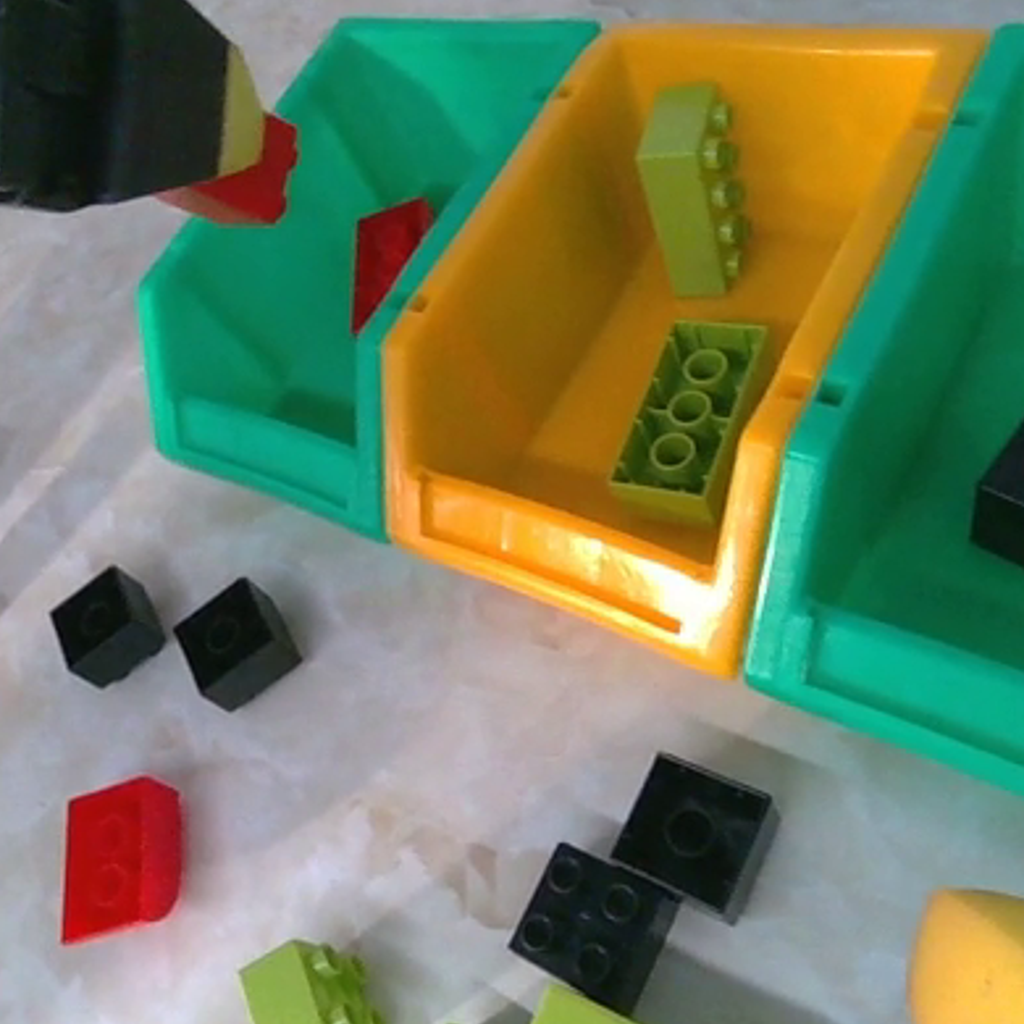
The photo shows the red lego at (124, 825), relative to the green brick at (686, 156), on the left.
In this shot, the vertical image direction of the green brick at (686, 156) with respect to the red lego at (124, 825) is up.
